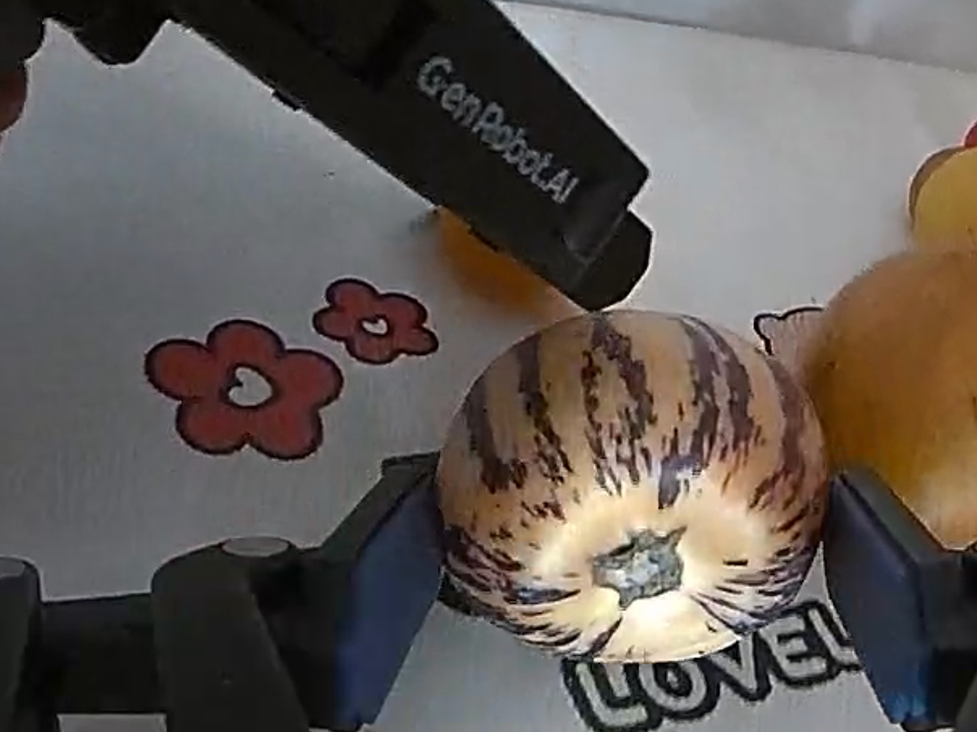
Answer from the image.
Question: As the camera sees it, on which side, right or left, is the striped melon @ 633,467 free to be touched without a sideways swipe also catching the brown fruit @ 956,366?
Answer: left

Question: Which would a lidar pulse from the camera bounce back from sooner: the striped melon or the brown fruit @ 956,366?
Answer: the striped melon

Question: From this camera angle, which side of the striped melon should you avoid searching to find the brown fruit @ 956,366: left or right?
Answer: left

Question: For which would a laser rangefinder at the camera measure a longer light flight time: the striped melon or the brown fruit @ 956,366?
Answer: the brown fruit

